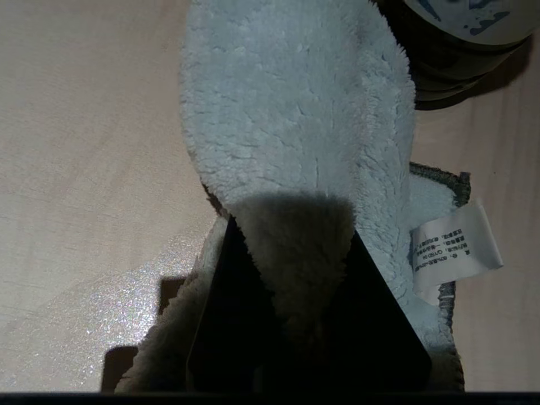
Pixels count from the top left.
need distance the spot at pixel (490,57) to the spot at pixel (21,214)
Use cm. Roughly is fine. Tell me briefly.
I'd say 16 cm.
Along the viewing direction, how far away is the spot at pixel (16,40)? Use cm. Roughly is fine. Tell me briefly.
I'd estimate 13 cm.
Can you tell me which is farther away, the spot at pixel (124,88) or the spot at pixel (535,85)? Tell me briefly.
That would be the spot at pixel (535,85).
Of the spot at pixel (490,57) and the spot at pixel (158,21), which sits deeper in the scene? Tell me briefly.
The spot at pixel (158,21) is the more distant one.
What's the range from the camera to the spot at pixel (103,261)? Use cm. Roughly is fine. Tell me briefly.
Maybe 11 cm.
How far is the spot at pixel (21,214) from where the picture was taken? Use cm. Roughly is fine. Tell me briefly.
About 11 cm from the camera.
